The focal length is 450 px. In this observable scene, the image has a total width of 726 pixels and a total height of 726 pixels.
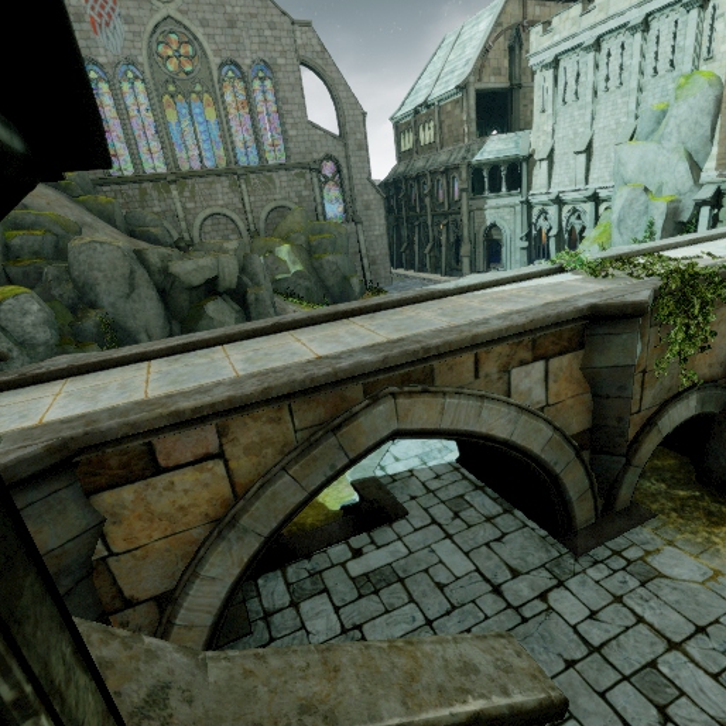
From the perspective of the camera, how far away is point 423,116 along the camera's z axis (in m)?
42.5

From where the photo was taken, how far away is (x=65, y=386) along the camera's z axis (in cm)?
767

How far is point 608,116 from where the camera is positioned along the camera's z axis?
1115 inches

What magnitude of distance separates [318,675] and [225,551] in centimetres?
422

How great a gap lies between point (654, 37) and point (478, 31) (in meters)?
16.7

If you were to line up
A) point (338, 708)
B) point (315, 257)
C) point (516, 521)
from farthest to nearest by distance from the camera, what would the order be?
1. point (315, 257)
2. point (516, 521)
3. point (338, 708)

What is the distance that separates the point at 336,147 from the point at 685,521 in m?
36.7

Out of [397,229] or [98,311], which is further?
[397,229]

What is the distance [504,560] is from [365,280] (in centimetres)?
3352

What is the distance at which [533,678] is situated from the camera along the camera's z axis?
2778 mm

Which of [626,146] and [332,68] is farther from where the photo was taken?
[332,68]

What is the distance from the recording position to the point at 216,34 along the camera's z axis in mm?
33220

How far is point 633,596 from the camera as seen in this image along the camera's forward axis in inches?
301

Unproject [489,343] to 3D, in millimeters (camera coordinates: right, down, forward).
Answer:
(1995, -287, 7023)

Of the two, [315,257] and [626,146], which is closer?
[626,146]

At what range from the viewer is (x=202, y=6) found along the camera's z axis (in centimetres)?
3256

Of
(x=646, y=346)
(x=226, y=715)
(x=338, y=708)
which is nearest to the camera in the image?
(x=226, y=715)

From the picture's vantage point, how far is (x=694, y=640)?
265 inches

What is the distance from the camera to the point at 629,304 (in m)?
7.43

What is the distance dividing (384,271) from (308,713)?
136 feet

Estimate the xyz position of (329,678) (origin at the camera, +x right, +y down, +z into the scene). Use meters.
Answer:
(-0.17, 1.67, 2.32)

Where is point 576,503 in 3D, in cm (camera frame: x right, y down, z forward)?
(433, 285, 878)

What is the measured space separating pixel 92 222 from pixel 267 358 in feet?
82.6
